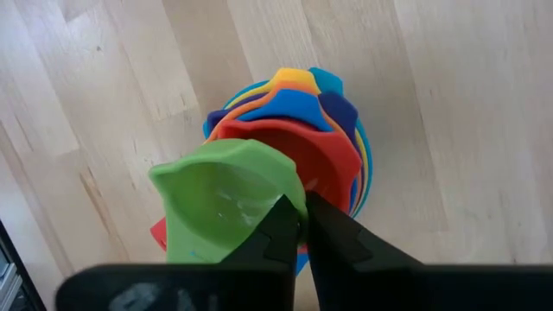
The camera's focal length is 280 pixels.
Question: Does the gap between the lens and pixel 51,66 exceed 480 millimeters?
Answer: No.

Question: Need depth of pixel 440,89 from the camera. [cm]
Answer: 15.6

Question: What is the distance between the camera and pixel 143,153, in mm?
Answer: 228

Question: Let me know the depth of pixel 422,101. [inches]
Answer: 6.3

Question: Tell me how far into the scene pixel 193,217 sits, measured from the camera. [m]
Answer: 0.100

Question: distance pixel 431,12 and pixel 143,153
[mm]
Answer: 220

